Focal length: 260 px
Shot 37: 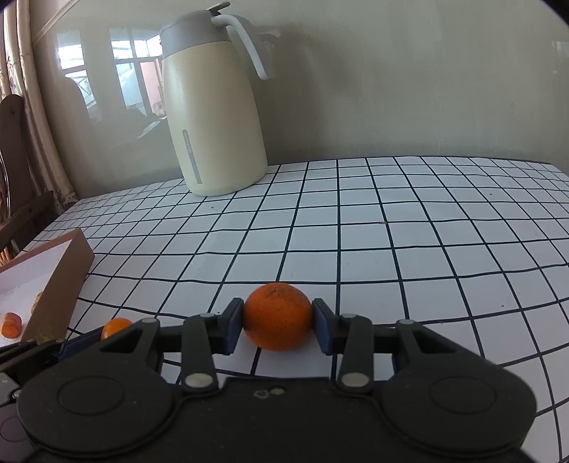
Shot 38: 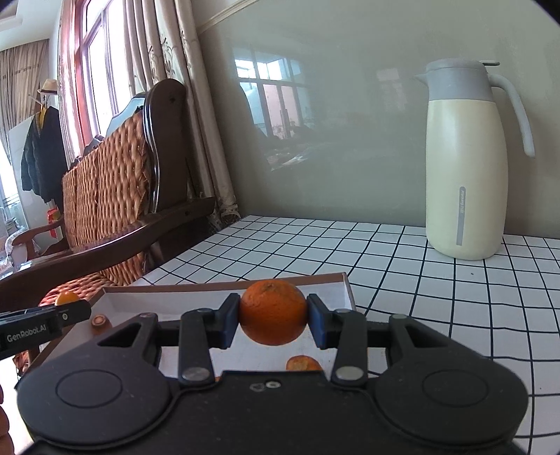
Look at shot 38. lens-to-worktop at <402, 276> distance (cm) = 30.0
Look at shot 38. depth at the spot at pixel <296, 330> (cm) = 12.1
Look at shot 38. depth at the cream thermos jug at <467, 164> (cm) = 24.6
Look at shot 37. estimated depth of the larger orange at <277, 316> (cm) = 12.1
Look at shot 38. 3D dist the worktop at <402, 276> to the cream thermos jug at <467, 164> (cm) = 16.6
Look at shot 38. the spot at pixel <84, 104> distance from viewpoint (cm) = 136.3
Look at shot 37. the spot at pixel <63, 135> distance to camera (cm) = 50.3
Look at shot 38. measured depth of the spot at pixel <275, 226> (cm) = 54.5
